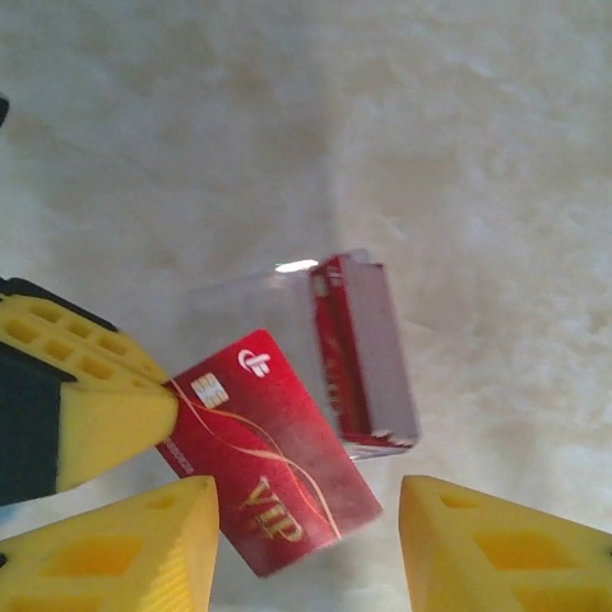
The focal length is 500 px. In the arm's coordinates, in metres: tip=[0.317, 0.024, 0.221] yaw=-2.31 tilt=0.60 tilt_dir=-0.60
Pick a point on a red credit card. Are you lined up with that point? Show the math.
Red credit card: at (253, 430)
Going straight down, the gripper lands at: (328, 447)
Offset right in the picture ≈ -0.024 m
Offset up in the picture ≈ 0.006 m
Picture right, in the arm's axes = (cos(yaw), sin(yaw)) = (cos(-2.31), sin(-2.31)) = (-0.674, -0.739)
Picture up, in the arm's axes = (-sin(yaw), cos(yaw)) = (0.739, -0.674)
Move = offset right × picture right + offset up × picture up = -0.024 × (-0.674, -0.739) + 0.006 × (0.739, -0.674) = (0.021, 0.014) m
New position = tip + move = (0.317, 0.024) + (0.021, 0.014) = (0.338, 0.038) m
Length of the move = √(0.021² + 0.014²) = 0.025 m
Lined up (within 0.02 m)? 0.025 ≥ 0.02, so no
